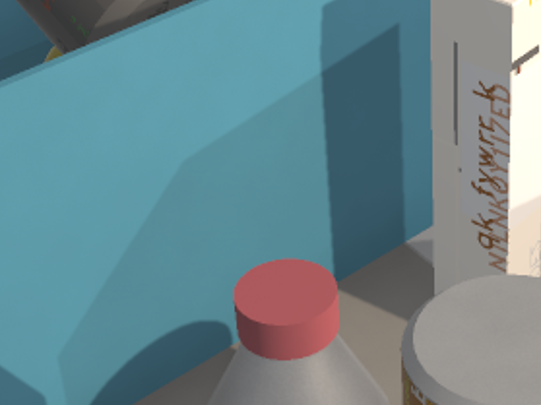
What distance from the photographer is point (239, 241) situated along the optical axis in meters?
0.62

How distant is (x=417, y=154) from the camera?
674 mm

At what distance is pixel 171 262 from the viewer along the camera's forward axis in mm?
600

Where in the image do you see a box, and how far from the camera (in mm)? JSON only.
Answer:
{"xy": [534, 97], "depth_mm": 557}

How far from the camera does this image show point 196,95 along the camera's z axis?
0.57 metres
